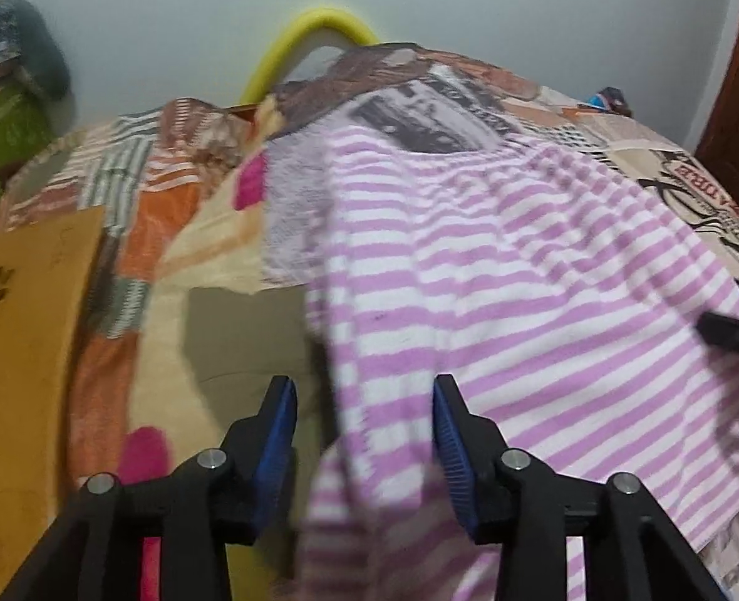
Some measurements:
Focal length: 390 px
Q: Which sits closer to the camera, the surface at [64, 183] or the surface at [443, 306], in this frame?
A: The surface at [443, 306].
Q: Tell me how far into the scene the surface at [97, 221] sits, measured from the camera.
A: Roughly 36.9 cm.
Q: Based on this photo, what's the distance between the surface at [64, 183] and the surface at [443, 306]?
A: Roughly 62.4 cm.
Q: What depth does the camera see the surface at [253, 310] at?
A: Roughly 20.7 cm.
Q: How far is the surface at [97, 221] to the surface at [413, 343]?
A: Roughly 42.9 cm.
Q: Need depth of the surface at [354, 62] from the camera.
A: Roughly 45.6 cm.
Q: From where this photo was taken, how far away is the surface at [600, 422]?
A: Roughly 12.6 cm.
